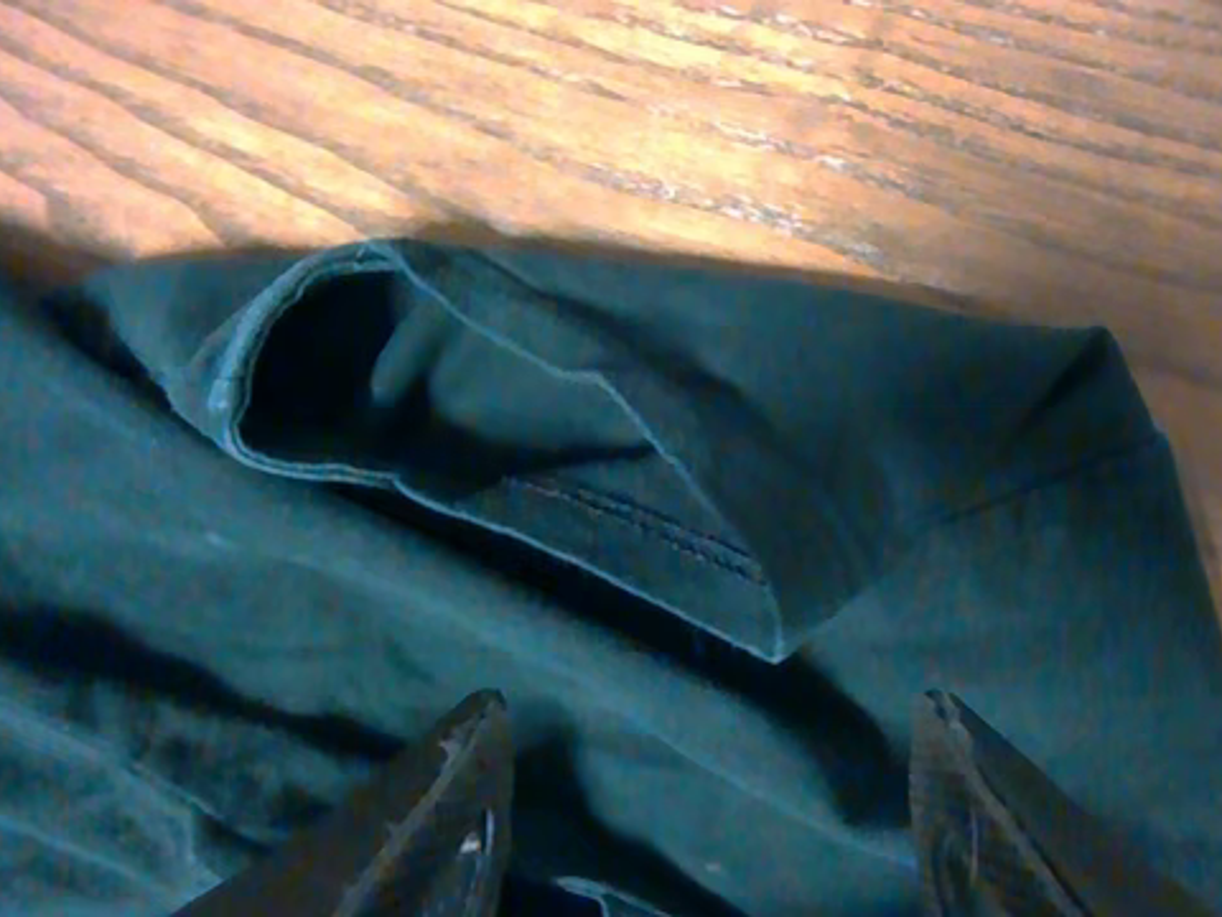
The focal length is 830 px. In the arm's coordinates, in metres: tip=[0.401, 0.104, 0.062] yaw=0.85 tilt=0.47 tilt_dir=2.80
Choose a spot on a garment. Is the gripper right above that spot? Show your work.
Garment: pixel (355, 482)
Spot straight below the gripper: (767, 654)
Error right in the image ≈ -0.077 m
Error up in the image ≈ 0.030 m
Image right, in the arm's axes = (cos(yaw), sin(yaw)) = (cos(0.85), sin(0.85)) = (0.660, 0.751)
Image up, in the arm's axes = (-sin(yaw), cos(yaw)) = (-0.751, 0.660)
Move = error right × image right + error up × image up = -0.077 × (0.660, 0.751) + 0.030 × (-0.751, 0.660) = (-0.073, -0.038) m
New position = tip + move = (0.401, 0.104) + (-0.073, -0.038) = (0.328, 0.066) m
Distance to move = √((-0.073)² + (-0.038)²) = 0.082 m
Lined up (within 0.02 m)? 0.082 ≥ 0.02, so no
